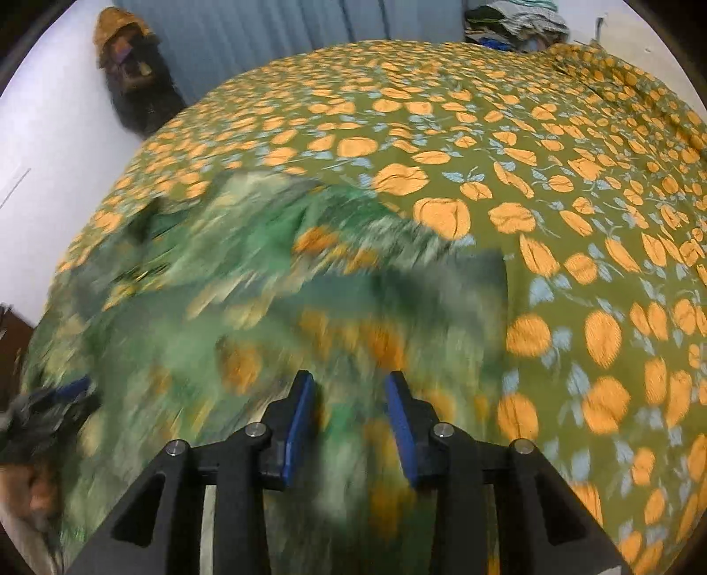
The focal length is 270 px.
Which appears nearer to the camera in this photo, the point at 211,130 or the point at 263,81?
the point at 211,130

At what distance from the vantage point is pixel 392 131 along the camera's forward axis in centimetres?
29.6

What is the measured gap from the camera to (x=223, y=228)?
20.0cm

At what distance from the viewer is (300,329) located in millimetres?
128

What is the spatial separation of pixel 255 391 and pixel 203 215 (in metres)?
0.19

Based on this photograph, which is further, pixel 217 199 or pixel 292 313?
pixel 217 199

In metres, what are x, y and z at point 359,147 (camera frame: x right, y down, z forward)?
(0.012, -0.185, 0.281)

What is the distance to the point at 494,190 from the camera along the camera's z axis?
21.1 cm

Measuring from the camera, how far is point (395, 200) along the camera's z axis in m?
0.22

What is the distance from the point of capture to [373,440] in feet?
0.30

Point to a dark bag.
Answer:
[132,74]

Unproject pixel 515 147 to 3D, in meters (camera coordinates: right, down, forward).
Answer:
(0.209, -0.199, 0.250)

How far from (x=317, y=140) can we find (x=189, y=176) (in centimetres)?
21.4

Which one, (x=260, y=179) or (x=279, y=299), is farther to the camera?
(x=260, y=179)

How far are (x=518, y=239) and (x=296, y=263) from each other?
0.17 meters

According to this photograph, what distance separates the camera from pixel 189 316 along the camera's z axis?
5.60 inches

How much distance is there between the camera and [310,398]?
9.6 centimetres

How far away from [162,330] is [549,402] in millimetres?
237
